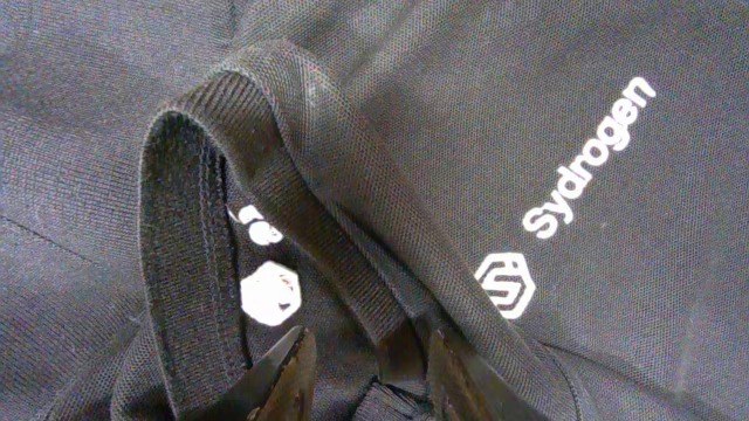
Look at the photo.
1. Exercise: find the lateral displacement from the fingertips to the grey garment located at <482, 82>.
3.8 cm to the right
2. What is the projected distance from the fingertips to the grey garment located at <482, 82> along the approach direction?
Approximately 6.4 cm
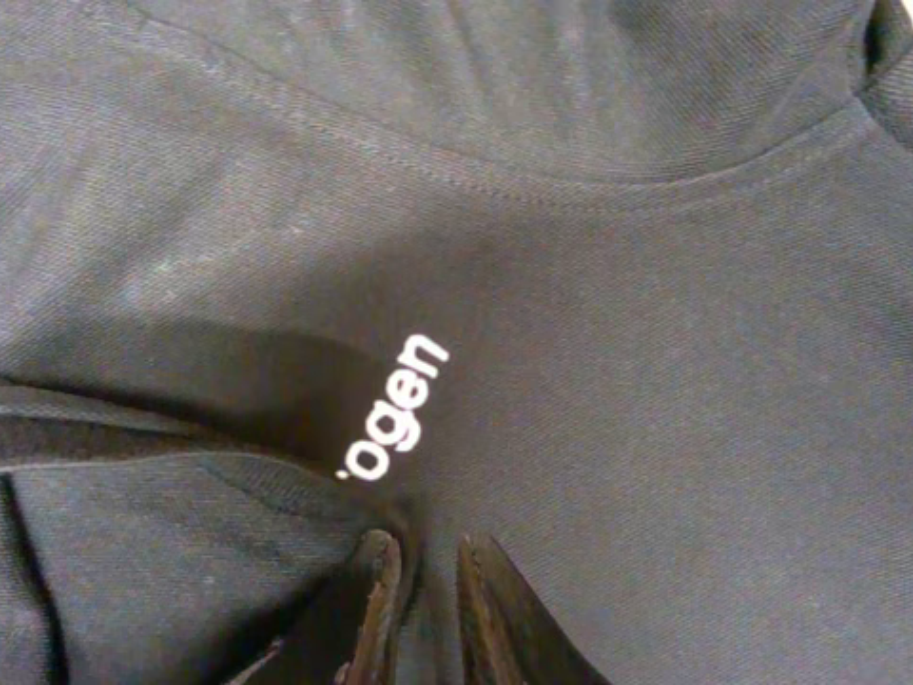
3. Exercise: find the lateral displacement from the fingertips to the grey garment located at <687, 210>.
5.9 cm to the right
4. What is the projected distance from the fingertips to the grey garment located at <687, 210> along the approach direction?
Approximately 6.8 cm
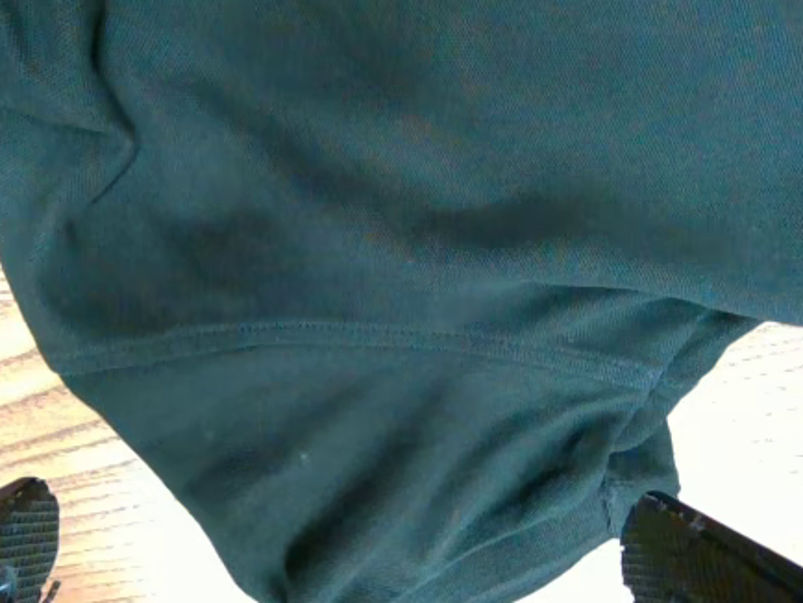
5. Exercise: find the lateral displacement from the fingertips to the fabric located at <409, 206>.
1.9 cm to the right
6. What is the projected distance from the fingertips to the fabric along the approach direction?
Approximately 9.7 cm
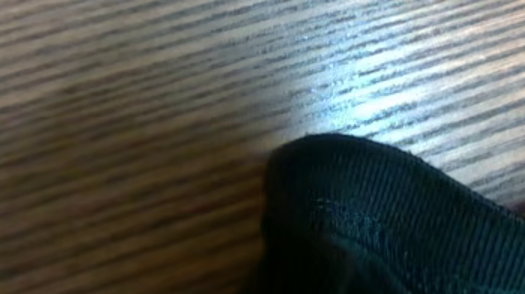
7. Exercise: find the lateral displacement from the fingertips to the fabric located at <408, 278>.
2.1 cm to the right
